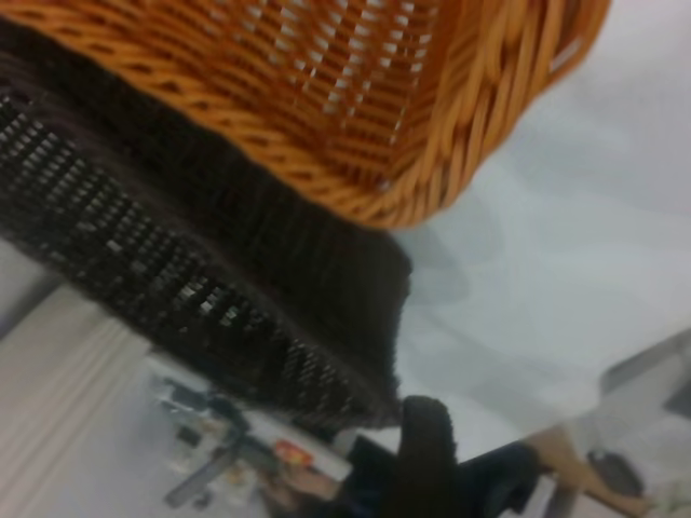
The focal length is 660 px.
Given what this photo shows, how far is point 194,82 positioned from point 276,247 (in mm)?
114

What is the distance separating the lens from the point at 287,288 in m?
0.313

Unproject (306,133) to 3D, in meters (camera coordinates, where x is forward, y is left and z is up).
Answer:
(0.214, 0.011, 0.043)

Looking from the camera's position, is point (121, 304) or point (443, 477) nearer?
point (443, 477)

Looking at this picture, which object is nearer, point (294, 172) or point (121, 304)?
point (294, 172)

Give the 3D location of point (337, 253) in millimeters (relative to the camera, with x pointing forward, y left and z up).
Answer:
(347, 1, 6)

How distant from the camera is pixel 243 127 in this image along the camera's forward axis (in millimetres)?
214

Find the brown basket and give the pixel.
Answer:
(325, 87)

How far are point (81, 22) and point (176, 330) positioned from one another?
25.9cm

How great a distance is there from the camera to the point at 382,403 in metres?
0.331

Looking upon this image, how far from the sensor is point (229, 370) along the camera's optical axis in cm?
44.0

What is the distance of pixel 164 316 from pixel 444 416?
0.363 meters

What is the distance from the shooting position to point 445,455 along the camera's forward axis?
9.9 cm

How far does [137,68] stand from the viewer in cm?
22.2

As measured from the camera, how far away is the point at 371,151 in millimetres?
209

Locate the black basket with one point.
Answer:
[216, 270]

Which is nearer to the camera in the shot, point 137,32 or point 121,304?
point 137,32

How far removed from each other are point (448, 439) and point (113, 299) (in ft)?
1.258

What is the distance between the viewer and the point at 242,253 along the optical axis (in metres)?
0.300
